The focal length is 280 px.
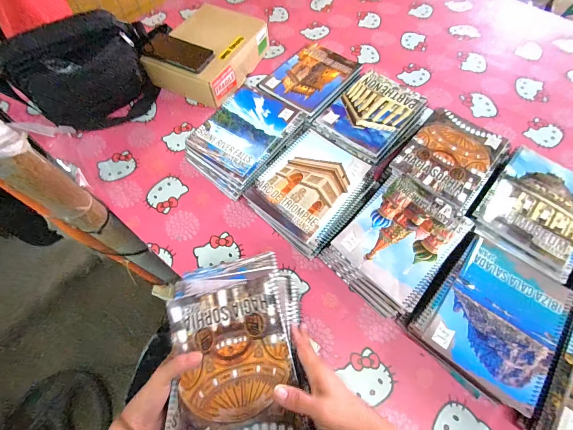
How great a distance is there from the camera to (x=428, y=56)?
30.09 inches

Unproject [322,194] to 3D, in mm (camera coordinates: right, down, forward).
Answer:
(65, -37, 509)

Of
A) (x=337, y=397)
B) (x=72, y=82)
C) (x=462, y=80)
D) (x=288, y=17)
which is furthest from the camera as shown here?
(x=288, y=17)

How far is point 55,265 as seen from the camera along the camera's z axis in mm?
1393

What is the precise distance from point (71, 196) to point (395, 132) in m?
0.60

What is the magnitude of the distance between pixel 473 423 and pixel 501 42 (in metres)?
0.92

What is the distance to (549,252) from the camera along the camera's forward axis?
1.506 feet

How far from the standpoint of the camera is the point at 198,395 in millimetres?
351

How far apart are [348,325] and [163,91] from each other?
2.276ft

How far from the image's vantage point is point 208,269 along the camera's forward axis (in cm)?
47.0

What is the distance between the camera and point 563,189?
0.51 metres

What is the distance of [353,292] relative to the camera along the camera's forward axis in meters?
0.50

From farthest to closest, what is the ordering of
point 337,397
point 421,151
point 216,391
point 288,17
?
point 288,17
point 421,151
point 216,391
point 337,397

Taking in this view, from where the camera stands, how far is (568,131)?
0.64 metres

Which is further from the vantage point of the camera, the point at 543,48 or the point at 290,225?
the point at 543,48

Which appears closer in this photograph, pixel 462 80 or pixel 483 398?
pixel 483 398

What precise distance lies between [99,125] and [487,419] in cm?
93.5

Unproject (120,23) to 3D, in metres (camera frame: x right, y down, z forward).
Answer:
(-0.364, -0.419, 0.622)

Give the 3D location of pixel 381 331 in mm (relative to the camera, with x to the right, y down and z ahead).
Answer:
(155, 190, 464)

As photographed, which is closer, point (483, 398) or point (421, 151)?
point (483, 398)

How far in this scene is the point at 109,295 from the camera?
1.50 metres

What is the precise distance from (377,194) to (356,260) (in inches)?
5.39

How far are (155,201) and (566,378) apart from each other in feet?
2.37
